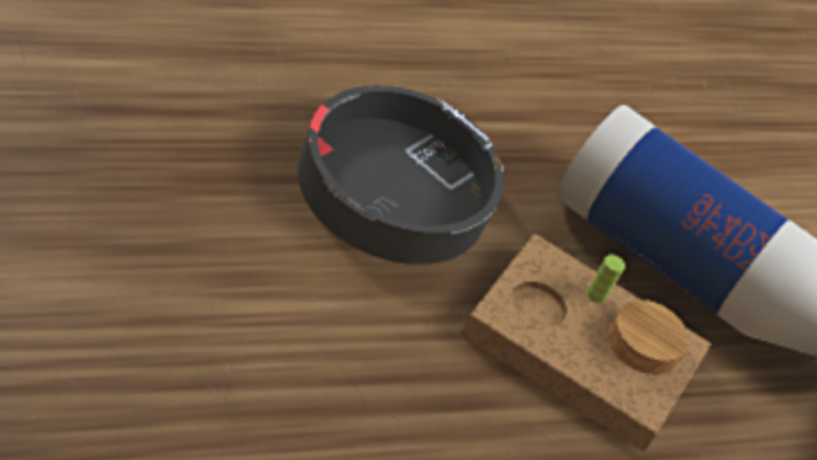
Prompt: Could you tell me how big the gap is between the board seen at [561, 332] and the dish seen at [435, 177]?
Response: 16 mm.

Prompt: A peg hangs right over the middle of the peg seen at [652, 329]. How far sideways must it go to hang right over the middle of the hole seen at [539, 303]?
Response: 41 mm.

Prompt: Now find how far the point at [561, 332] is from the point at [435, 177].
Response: 87 mm.

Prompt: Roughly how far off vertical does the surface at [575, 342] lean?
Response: 90 deg.

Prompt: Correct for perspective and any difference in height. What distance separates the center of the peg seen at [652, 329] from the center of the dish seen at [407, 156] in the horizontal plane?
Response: 112 mm.

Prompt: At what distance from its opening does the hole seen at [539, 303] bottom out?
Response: 3 mm.

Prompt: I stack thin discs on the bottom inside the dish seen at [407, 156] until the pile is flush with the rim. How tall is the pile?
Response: 15 mm.

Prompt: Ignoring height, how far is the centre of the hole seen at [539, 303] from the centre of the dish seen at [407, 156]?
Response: 76 mm.

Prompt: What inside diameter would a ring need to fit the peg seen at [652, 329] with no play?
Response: 28 mm.

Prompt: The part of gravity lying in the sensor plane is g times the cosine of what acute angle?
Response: 43 deg.

